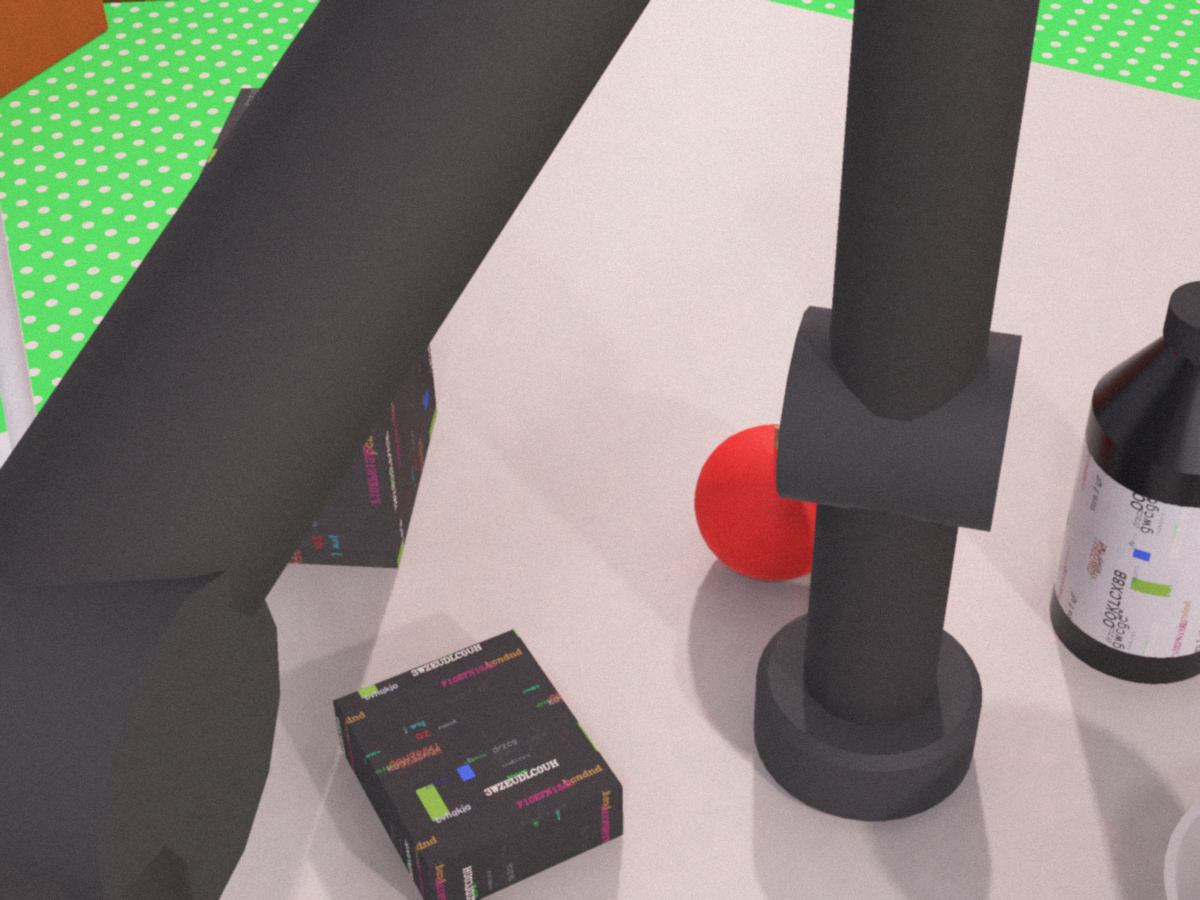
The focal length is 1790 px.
### Is the spot at (1022, 146) in front of the spot at (723, 517), as seen from the camera?
no

### What's the range from the camera to the spot at (427, 715) in centimetres?
roughly 63.2cm

### What distance is there between the box seen at (478, 770) and the spot at (44, 493) in centimetres?
roughly 36.1cm

